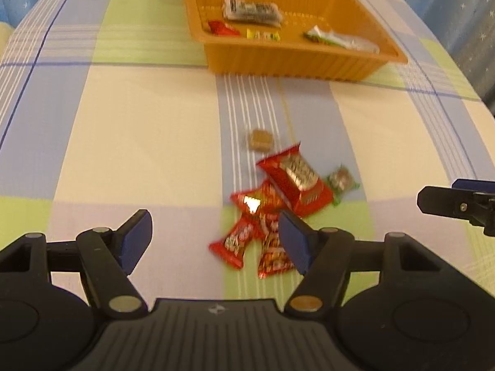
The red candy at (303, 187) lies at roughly 248 mm from the camera.
